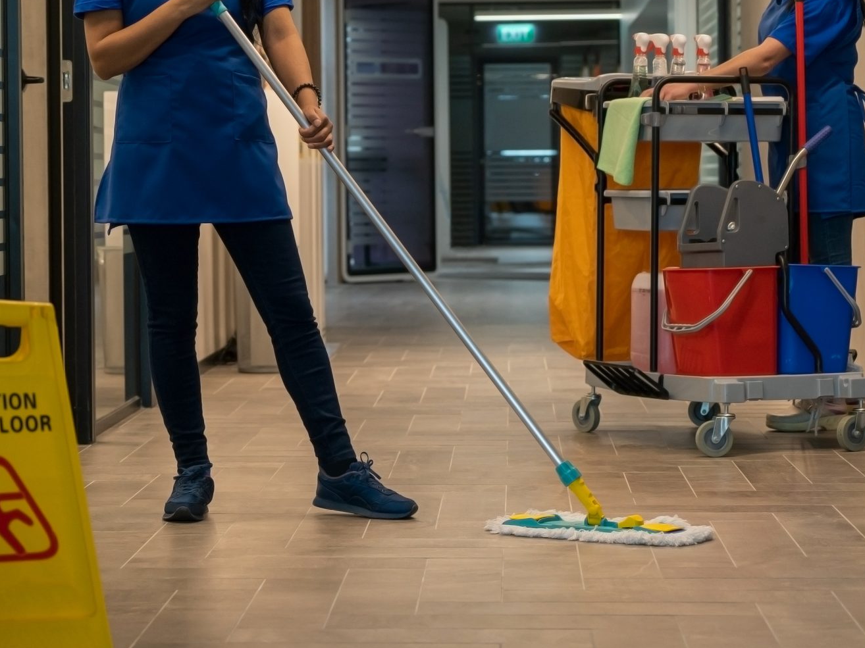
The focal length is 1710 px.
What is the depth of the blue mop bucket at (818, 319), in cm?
436.3
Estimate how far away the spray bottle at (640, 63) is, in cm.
498.8
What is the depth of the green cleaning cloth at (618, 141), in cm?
441.0
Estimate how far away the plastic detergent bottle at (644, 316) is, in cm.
447.3
